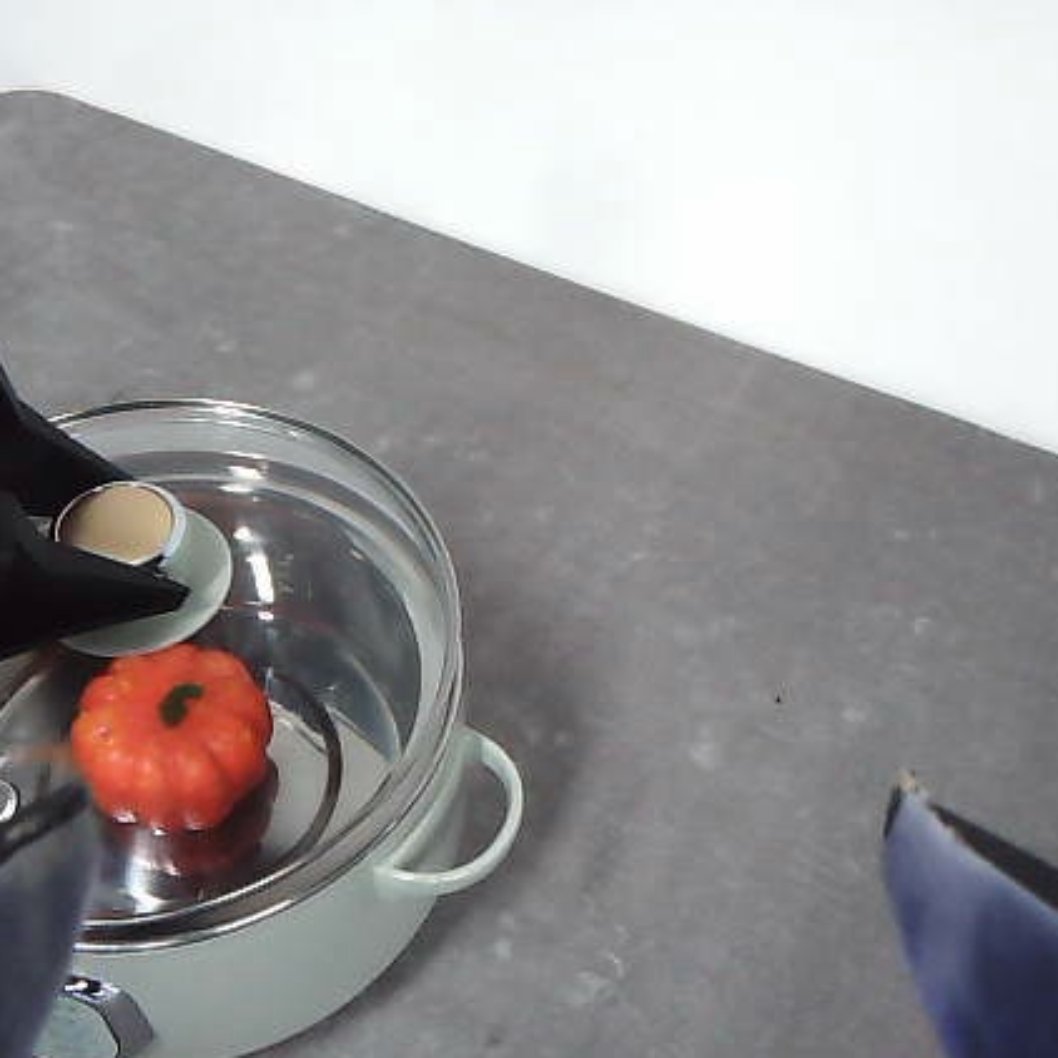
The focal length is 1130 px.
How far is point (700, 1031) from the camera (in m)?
0.500
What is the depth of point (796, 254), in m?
0.759
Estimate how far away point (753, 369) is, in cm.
79.7
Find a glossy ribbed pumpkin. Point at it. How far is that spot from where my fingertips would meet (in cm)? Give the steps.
Where the fingertips would meet: at (492, 816), depth ~ 13.4 cm
Glossy ribbed pumpkin: at (174, 735), depth ~ 45.6 cm
Forward = object depth - fingertip depth = 45.6 - 13.4 = 32.2 cm
Right of the fingertips ~ -12.9 cm
Down from the fingertips ~ 3.0 cm
Straight-line distance = sqrt(forward**2 + right**2 + down**2) = sqrt(32.2**2 + (-12.9)**2 + 3.0**2) = 34.8 cm
